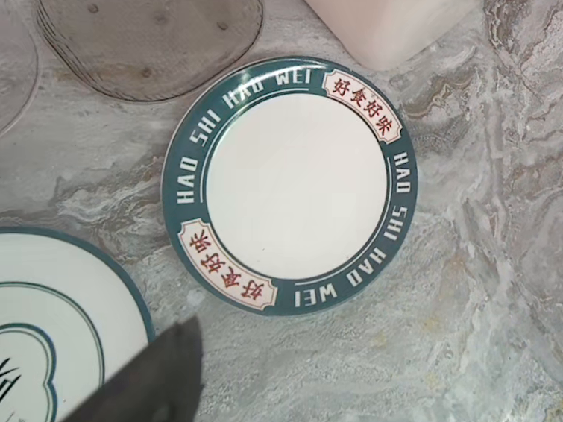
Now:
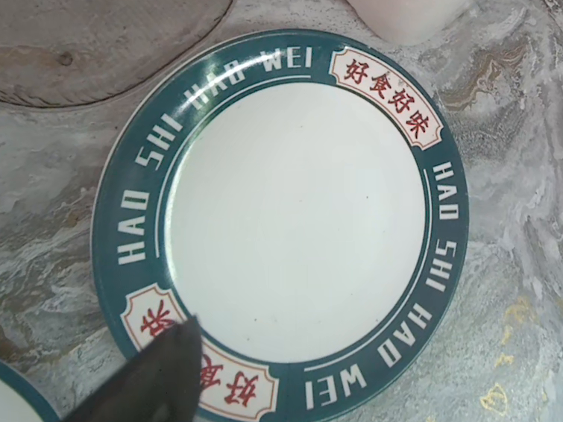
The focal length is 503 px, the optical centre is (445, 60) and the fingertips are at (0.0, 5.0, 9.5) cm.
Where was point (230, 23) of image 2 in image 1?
[254, 52]
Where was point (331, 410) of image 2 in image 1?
[312, 309]
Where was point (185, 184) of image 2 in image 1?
[221, 156]
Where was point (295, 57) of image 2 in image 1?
[298, 76]
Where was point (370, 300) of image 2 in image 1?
[344, 243]
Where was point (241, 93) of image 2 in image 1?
[261, 99]
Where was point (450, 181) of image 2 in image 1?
[405, 166]
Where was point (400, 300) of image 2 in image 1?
[365, 245]
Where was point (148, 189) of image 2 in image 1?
[197, 157]
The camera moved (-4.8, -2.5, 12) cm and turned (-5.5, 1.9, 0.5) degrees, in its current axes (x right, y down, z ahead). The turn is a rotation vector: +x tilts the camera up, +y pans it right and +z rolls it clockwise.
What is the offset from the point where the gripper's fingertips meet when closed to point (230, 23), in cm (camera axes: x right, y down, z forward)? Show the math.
Match in image 1: (254, 52)
Lens distortion: small, but non-square pixels can throw off triangulation
Depth by eye: about 29.2 cm
Right of the camera = (x - centre x) * depth / focal length = (230 - 445) * 29.2 / 503 = -12.5 cm
Down from the camera = (y - centre y) * depth / focal length = (23 - 60) * 29.2 / 503 = -2.1 cm
Offset = (right, down, depth) - fingertips = (-12.5, -2.1, 29.2) - (0.0, 5.0, 9.5) = (-12.5, -7.1, 19.7) cm
Is that point where the fingertips would close? no
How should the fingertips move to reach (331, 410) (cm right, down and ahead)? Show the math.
Match in image 1: (312, 309)
Lens distortion: small
Without the rotation = (312, 309) rotated by (5.5, -1.9, -0.5) degrees = (302, 255)
Disparity in y = 255 - 410 = -155 px
Pixels from centre = 255 - 60 = 195 px
Depth = (focal length * move down - pixels from centre * move ahead) / disparity = (503 * (-2.5) - 195 * 12) / (-155) = (-1257.5 - 2340) / (-155) = -3597.5 / (-155) = 23.2 cm
Right of the camera: about -5.3 cm
Down from the camera: about 15.2 cm
Offset = (right, down, depth) - fingertips = (-5.3, 15.2, 23.2) - (0.0, 5.0, 9.5) = (-5.3, 10.2, 13.7) cm
Is that point where the fingertips would close? no
